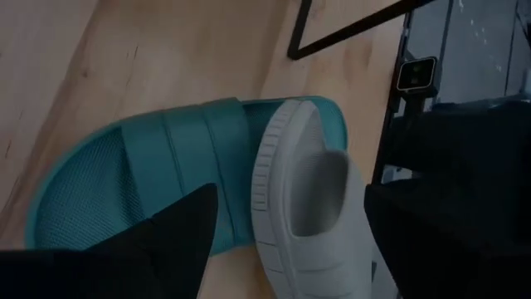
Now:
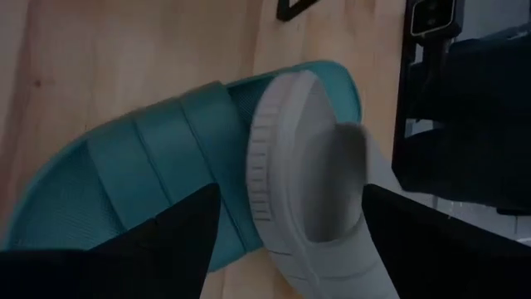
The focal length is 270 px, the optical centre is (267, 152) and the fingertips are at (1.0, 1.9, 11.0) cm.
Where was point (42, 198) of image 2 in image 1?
[72, 170]
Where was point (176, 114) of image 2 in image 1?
[198, 118]
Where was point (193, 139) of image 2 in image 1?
[210, 140]
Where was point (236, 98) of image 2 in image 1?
[248, 114]
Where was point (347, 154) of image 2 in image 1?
[331, 173]
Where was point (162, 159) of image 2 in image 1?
[182, 152]
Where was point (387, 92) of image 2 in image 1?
[371, 133]
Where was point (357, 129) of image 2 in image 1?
[342, 156]
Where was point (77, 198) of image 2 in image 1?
[100, 175]
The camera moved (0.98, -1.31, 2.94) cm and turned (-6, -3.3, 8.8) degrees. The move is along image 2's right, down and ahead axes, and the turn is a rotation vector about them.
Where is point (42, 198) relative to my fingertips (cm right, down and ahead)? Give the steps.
Match in image 1: (72, 170)
Lens distortion: small
Corrected for the turn = (72, 170) rotated by (6, 3.3, -8.8) degrees = (99, 169)
Disparity in x = 99 − 42 = 57 px
Pixels from centre = 99 − 267 = -168 px
Depth = (focal length × move right − pixels from centre × move ahead) / disparity = (270 × 0.98 − (-168) × 2.94) / 57 = (264.6 − (-493.92)) / 57 = 758.52 / 57 = 13.3 cm
Right of the camera = (x − centre x) × depth / focal length = (42 − 267) × 13.3 / 270 = -11.1 cm
Down from the camera = (y − centre y) × depth / focal length = (198 − 152) × 13.3 / 270 = 2.3 cm
From the fingertips = (right, down, depth) − fingertips = (-11.1, 2.3, 13.3) − (1.0, 1.9, 11.0) = (-12.1, 0.4, 2.3) cm
Is that point where the fingertips would close? no
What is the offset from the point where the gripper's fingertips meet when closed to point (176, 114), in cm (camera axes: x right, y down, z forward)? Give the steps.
Match in image 1: (198, 118)
Lens distortion: small
Corrected for the turn = (198, 118) rotated by (6, 3.3, -8.8) degrees = (207, 99)
Disparity in x = 207 − 176 = 31 px
Pixels from centre = 207 − 267 = -60 px
Depth = (focal length × move right − pixels from centre × move ahead) / disparity = (270 × 0.98 − (-60) × 2.94) / 31 = (264.6 − (-176.4)) / 31 = 441 / 31 = 14.2 cm
Right of the camera = (x − centre x) × depth / focal length = (176 − 267) × 14.2 / 270 = -4.8 cm
Down from the camera = (y − centre y) × depth / focal length = (114 − 152) × 14.2 / 270 = -2.0 cm
From the fingertips = (right, down, depth) − fingertips = (-4.8, -2.0, 14.2) − (1.0, 1.9, 11.0) = (-5.8, -3.9, 3.2) cm
Is that point where the fingertips would close? no
